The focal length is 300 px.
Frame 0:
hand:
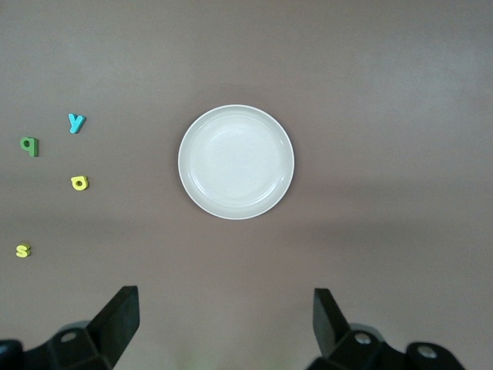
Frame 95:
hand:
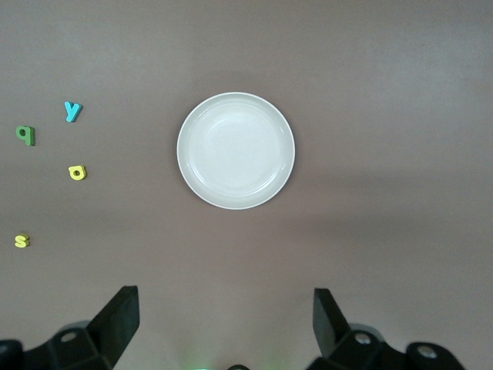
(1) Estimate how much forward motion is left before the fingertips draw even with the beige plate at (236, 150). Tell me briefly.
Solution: Looks like 36.9 centimeters.
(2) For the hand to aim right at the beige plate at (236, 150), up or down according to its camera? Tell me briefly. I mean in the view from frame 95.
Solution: Needs to go up.
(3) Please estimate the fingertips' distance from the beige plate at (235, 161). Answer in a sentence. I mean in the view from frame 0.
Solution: The beige plate at (235, 161) is 38.0 centimeters away.
